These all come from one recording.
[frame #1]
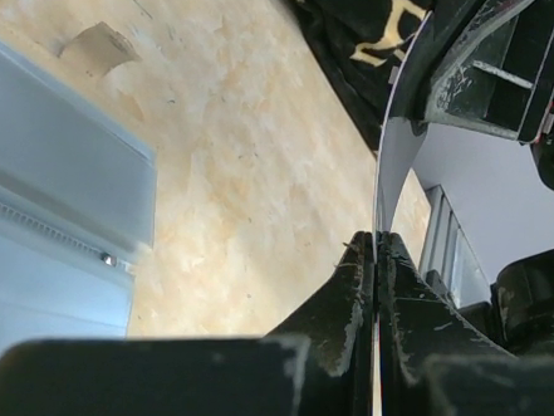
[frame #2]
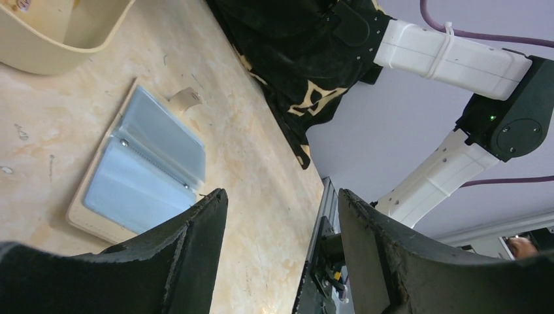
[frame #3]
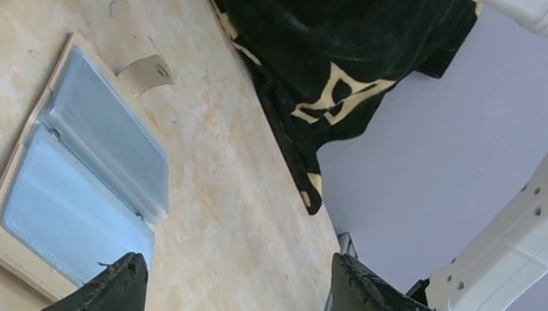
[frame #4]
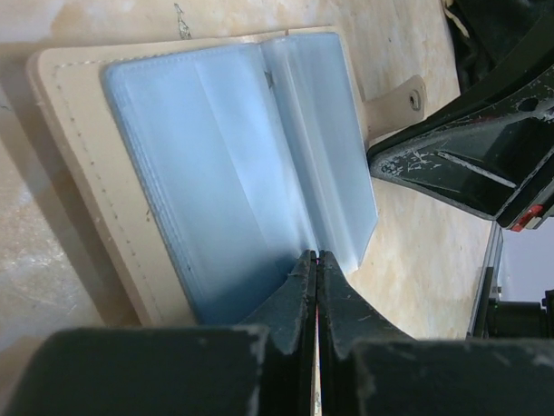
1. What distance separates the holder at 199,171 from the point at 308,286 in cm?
Approx. 4.4 centimeters
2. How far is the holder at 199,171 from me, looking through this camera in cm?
Approx. 11.2 centimeters
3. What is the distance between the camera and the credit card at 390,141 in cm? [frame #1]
Approx. 16.7 centimeters
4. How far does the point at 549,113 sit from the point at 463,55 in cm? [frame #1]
Approx. 7.6 centimeters
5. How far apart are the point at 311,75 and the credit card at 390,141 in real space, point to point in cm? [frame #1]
Approx. 36.3 centimeters
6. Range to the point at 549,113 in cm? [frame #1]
Approx. 22.1 centimeters
